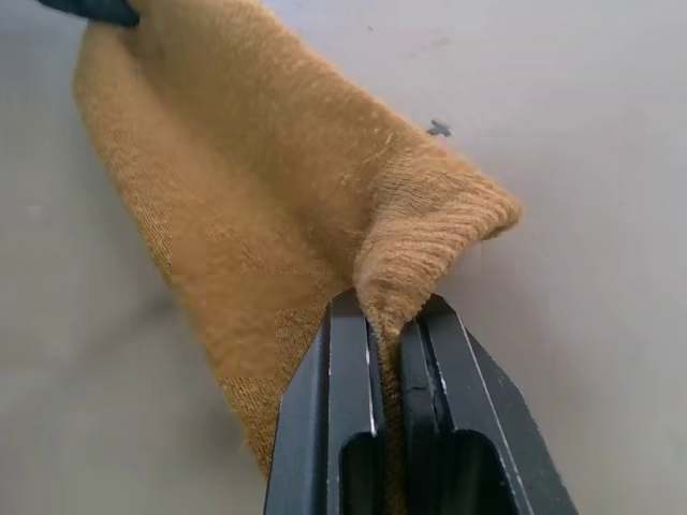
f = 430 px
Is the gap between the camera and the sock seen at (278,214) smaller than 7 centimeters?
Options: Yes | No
No

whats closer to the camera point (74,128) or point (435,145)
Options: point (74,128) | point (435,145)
point (435,145)

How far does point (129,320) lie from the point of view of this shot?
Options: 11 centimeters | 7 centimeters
11 centimeters

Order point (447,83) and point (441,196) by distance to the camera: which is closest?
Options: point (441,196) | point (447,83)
point (441,196)

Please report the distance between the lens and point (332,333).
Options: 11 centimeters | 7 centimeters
7 centimeters

